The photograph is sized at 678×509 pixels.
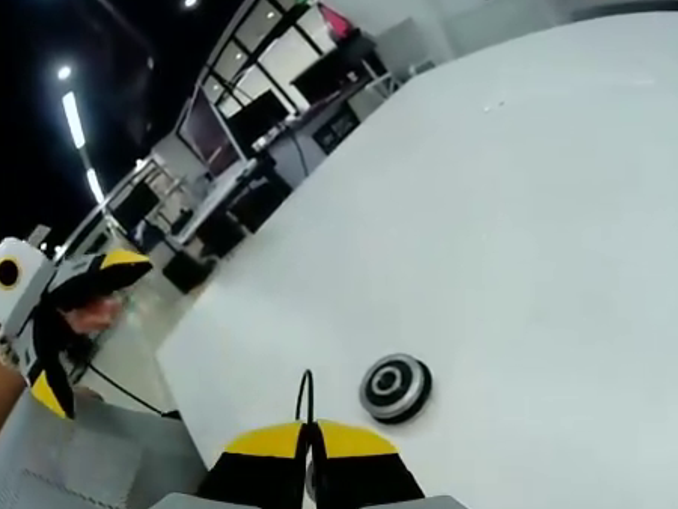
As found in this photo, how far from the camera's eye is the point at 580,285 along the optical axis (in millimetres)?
155

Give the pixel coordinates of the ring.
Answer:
(308, 402)

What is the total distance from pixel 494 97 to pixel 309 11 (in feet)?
11.060

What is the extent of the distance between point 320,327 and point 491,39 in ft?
3.737

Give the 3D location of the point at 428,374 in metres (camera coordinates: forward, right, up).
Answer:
(0.173, 0.054, -0.070)

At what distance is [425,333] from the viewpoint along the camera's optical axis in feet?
0.691

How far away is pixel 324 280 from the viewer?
34.6cm

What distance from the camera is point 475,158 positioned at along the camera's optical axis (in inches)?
13.49

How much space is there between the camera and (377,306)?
10.37 inches

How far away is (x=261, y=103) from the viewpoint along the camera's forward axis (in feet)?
8.387

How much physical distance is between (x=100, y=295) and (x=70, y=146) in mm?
4261

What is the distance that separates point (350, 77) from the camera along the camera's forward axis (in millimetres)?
2413

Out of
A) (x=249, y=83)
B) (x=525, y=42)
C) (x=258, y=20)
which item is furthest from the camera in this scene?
(x=249, y=83)

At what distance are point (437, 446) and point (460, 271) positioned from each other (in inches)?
5.23

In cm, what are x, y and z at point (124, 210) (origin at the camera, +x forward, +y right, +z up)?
(305.5, -246.3, 54.0)

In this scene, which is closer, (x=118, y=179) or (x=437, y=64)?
(x=437, y=64)

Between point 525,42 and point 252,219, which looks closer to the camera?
point 525,42

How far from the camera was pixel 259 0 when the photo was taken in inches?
110.99
